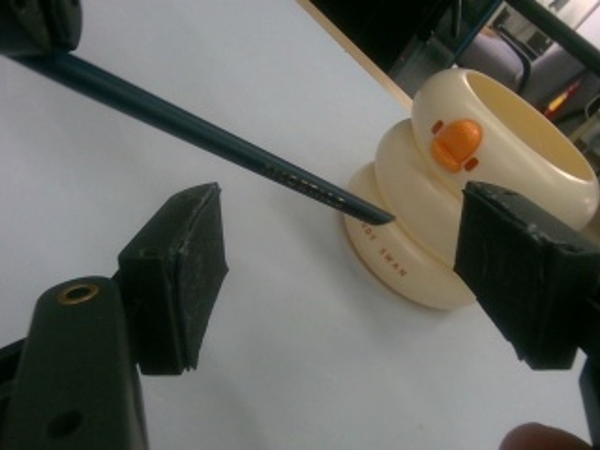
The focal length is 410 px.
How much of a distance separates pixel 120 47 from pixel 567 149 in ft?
0.86

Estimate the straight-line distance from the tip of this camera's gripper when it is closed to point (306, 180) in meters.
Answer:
0.02

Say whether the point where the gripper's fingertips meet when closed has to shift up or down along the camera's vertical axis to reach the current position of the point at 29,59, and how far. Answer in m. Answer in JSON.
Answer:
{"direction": "up", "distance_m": 0.046}

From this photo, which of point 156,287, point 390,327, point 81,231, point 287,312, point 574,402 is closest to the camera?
point 156,287

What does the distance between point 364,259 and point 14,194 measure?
158 millimetres

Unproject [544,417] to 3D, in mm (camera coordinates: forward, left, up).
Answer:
(213, -132, -103)

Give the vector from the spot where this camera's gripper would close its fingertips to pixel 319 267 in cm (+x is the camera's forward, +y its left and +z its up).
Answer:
(9.5, 0.2, -1.5)

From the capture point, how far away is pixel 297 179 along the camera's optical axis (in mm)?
113

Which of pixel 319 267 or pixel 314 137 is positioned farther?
pixel 314 137

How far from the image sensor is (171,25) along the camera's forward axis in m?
0.29

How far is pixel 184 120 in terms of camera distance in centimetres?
10.3

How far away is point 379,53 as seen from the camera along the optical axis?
1.42m

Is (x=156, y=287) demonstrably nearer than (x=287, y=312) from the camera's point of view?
Yes

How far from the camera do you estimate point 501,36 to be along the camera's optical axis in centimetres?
302.1

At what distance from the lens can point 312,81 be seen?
0.35 meters

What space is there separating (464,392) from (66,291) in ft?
0.62

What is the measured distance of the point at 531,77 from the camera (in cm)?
293.8

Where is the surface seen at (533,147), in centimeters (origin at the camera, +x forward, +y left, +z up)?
(22.3, -13.1, 4.4)

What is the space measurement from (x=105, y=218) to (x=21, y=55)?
0.08 meters

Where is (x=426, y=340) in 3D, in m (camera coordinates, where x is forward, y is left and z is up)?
(0.209, -0.066, -0.060)

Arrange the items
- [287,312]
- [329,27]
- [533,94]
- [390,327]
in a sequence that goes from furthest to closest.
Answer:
[533,94] → [329,27] → [390,327] → [287,312]

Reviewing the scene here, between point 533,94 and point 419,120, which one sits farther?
point 533,94

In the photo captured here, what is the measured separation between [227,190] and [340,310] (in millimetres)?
83

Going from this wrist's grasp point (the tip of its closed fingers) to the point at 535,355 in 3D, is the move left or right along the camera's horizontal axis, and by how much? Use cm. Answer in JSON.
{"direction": "right", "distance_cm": 3.4}

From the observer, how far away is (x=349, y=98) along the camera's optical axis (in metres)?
0.36

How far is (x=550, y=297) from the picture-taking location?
0.07 m
